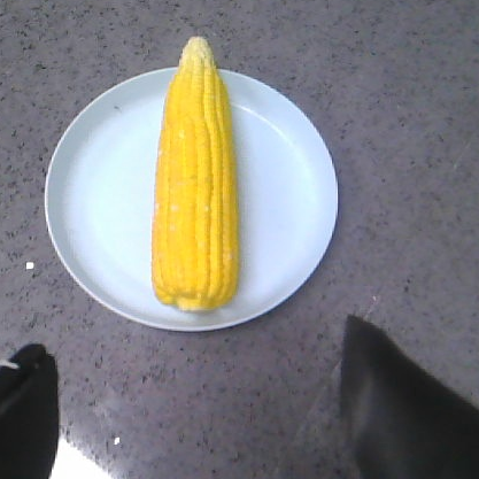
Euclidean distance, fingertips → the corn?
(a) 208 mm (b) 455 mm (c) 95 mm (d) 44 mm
(a)
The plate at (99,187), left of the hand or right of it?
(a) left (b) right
(a)
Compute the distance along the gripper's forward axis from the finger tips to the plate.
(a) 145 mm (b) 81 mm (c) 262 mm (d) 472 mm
(c)
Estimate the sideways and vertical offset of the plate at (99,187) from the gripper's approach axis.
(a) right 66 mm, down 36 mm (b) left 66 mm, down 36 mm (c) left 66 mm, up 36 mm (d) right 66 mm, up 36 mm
(b)
